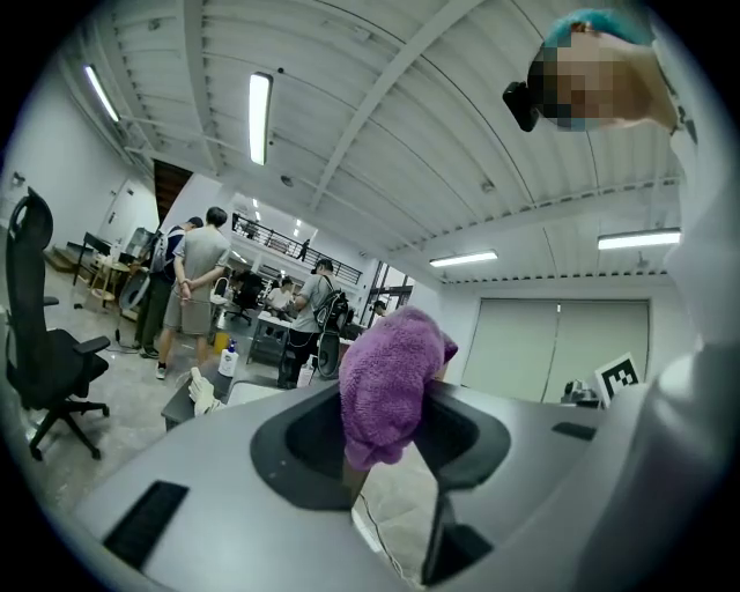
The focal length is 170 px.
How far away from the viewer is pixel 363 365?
0.08 m

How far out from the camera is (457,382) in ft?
11.58

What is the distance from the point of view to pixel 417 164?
1.56 metres

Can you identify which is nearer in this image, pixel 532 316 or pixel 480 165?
pixel 480 165

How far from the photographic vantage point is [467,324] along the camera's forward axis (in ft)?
12.60

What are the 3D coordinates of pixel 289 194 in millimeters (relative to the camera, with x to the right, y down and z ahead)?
(-1480, -1785, 2662)

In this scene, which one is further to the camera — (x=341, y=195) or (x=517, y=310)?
(x=517, y=310)

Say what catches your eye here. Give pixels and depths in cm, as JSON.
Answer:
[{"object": "cloth", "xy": [390, 383], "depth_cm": 7.2}]

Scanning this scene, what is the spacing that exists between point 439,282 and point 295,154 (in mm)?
4307

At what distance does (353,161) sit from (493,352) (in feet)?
13.79

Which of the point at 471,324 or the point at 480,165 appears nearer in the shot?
the point at 480,165

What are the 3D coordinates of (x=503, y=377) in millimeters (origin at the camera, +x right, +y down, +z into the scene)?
(2597, 1640, 2836)

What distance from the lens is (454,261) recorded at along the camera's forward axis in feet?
8.63

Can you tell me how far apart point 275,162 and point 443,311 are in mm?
4749

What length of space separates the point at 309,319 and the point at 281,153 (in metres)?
2.21

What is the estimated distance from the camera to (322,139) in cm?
150.6

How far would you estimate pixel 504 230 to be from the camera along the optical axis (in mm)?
1756

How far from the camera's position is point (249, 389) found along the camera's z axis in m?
0.62
